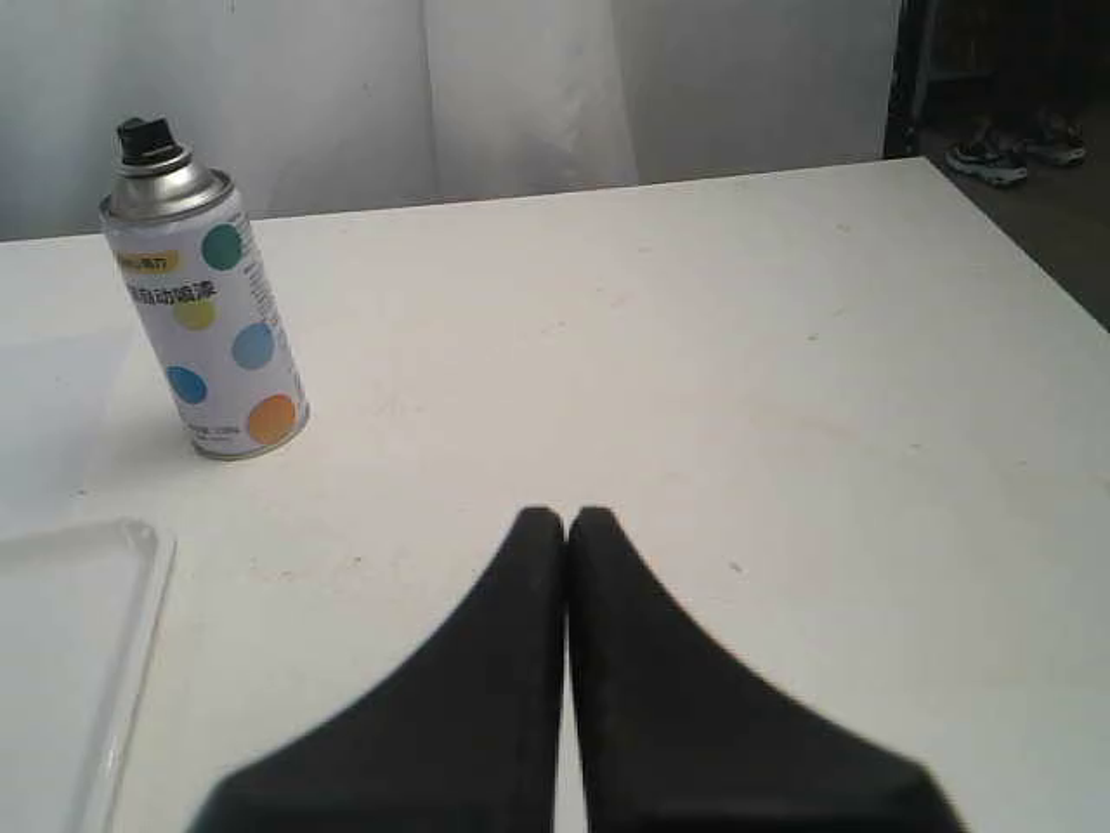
[request] Okay, and how long is the spray can at (x=208, y=330)? [inches]
[reply] 6.7
[request] Compute the norm of the vector from the spray can at (x=208, y=330) to the nozzle at (x=144, y=137). [inches]
[reply] 3.4
[request] the spray can at (x=208, y=330), width
[inches]
[reply] 2.4
